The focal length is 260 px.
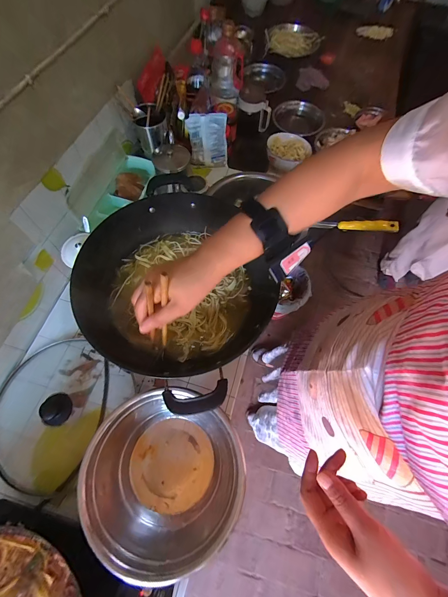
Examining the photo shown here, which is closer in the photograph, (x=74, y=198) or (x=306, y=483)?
(x=306, y=483)

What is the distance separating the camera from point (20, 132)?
0.47 m

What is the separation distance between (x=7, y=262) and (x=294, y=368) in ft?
2.13

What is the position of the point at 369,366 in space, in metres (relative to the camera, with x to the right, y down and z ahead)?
(0.179, 0.084, 0.322)

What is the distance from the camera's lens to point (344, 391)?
1.237 feet

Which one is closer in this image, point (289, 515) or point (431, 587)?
point (431, 587)

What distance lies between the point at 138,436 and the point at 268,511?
2.946 ft

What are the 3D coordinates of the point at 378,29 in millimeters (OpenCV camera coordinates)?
(824, -1439, 1406)

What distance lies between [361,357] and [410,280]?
1483mm

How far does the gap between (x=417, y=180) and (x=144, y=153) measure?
756 millimetres

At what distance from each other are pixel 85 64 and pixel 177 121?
0.860ft

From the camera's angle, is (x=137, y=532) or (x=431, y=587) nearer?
(x=431, y=587)

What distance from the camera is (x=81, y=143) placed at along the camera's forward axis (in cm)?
63.5

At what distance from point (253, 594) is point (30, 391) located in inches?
45.58

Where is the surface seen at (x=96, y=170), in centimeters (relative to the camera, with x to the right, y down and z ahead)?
(-33.9, -34.0, 69.9)

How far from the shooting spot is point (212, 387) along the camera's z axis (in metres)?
0.62

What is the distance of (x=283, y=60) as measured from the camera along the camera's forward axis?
3.799ft

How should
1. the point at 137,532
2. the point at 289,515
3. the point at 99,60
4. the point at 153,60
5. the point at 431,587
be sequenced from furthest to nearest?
the point at 289,515 → the point at 153,60 → the point at 99,60 → the point at 137,532 → the point at 431,587

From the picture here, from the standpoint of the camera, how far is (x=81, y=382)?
0.60 m

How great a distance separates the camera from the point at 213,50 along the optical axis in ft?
2.95

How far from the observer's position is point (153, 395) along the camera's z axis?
1.653 ft

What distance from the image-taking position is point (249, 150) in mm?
904

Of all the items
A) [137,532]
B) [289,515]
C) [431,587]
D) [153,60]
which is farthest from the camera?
[289,515]
